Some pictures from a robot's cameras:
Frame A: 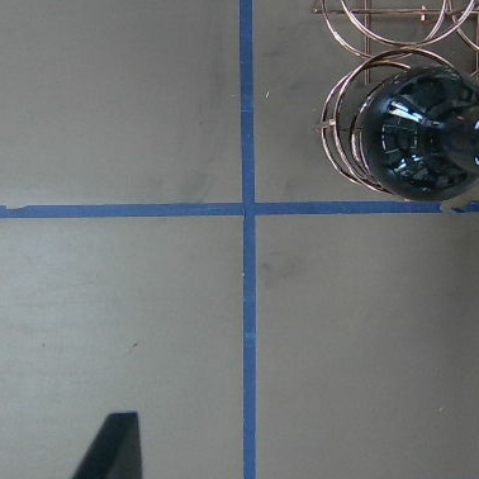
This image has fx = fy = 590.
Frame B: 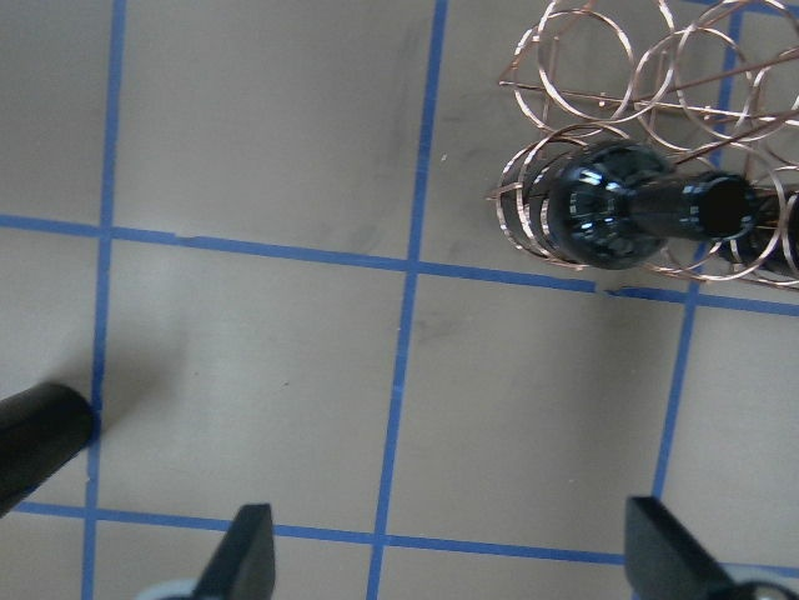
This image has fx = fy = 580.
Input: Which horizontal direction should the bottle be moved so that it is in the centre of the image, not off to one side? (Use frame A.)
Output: Left
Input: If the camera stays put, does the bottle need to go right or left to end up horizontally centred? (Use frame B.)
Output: Left
